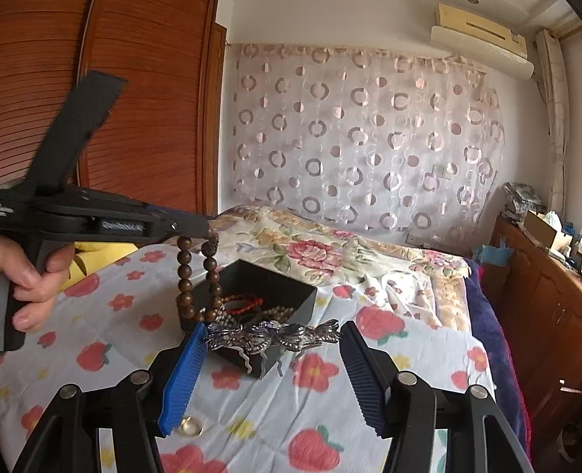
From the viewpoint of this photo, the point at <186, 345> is 8.8 cm away.
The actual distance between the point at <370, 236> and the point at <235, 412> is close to 204.6 cm.
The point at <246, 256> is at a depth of 106.8 cm.
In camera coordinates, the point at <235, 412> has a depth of 20.8 cm.
